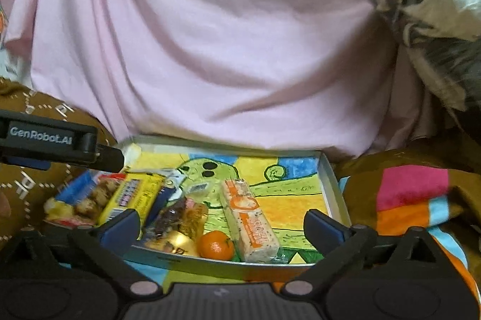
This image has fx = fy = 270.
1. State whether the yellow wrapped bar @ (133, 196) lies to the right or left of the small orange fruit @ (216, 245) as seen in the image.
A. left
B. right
A
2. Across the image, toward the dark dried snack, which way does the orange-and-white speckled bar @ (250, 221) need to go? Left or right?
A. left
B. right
A
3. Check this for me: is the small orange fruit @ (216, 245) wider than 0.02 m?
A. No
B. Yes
B
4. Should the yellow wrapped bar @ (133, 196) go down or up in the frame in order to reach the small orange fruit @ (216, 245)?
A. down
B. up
A
